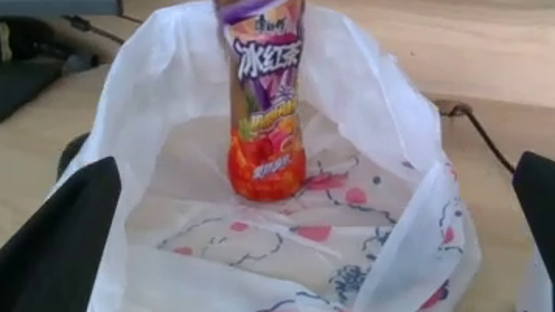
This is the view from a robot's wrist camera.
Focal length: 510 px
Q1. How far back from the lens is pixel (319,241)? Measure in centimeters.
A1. ~36.2 cm

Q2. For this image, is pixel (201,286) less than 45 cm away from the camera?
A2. yes

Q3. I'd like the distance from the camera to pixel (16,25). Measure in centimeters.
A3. ~75.2 cm

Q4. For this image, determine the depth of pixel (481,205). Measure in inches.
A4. ~16.1 in

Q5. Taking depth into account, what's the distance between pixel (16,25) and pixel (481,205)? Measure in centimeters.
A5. ~68.2 cm

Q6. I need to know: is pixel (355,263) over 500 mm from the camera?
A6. no

